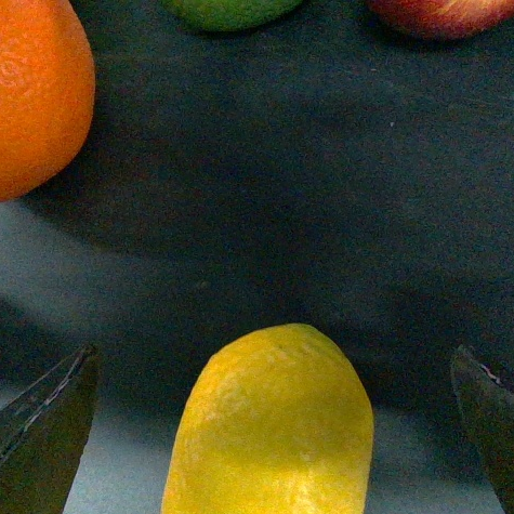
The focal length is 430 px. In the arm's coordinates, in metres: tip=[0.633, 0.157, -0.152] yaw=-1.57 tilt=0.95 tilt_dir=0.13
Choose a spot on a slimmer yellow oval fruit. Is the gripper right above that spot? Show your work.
Slimmer yellow oval fruit: at (274, 438)
Where the gripper would land: (270, 361)
Gap right in the picture ≈ 0.001 m
Gap up in the picture ≈ -0.017 m
Picture right, in the arm's axes = (cos(yaw), sin(yaw)) = (cos(-1.57), sin(-1.57)) = (0.001, -1.000)
Picture up, in the arm's axes = (-sin(yaw), cos(yaw)) = (1.000, 0.001)
Move = gap right × picture right + gap up × picture up = 0.001 × (0.001, -1.000) + (-0.017) × (1.000, 0.001) = (-0.017, -0.001) m
Goal = tip + move = (0.633, 0.157) + (-0.017, -0.001) = (0.616, 0.156) m
Length of the move = √((-0.017)² + (-0.001)²) = 0.017 m
Lined up (within 0.02 m)? 0.017 < 0.02, so yes
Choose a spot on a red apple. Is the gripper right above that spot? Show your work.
Red apple: at (421, 18)
Where the gripper would land: (270, 361)
Gap right in the picture ≈ 0.052 m
Gap up in the picture ≈ 0.113 m
Picture right, in the arm's axes = (cos(yaw), sin(yaw)) = (cos(-1.57), sin(-1.57)) = (0.001, -1.000)
Picture up, in the arm's axes = (-sin(yaw), cos(yaw)) = (1.000, 0.001)
Move = gap right × picture right + gap up × picture up = 0.052 × (0.001, -1.000) + 0.113 × (1.000, 0.001) = (0.113, -0.052) m
Goal = tip + move = (0.633, 0.157) + (0.113, -0.052) = (0.746, 0.105) m
Length of the move = √(0.113² + (-0.052)²) = 0.124 m
Lined up (within 0.02 m)? 0.124 ≥ 0.02, so no
